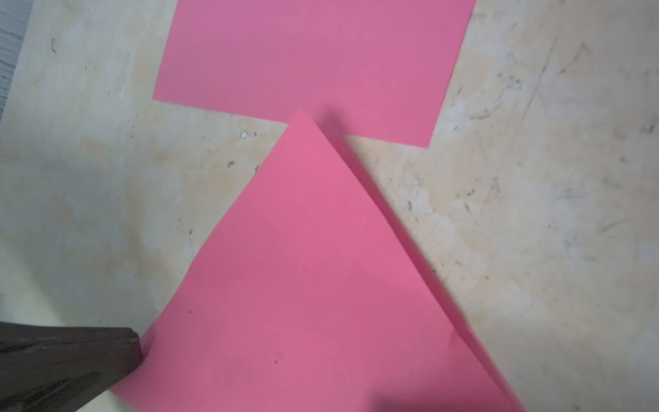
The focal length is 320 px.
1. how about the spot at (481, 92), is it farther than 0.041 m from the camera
yes
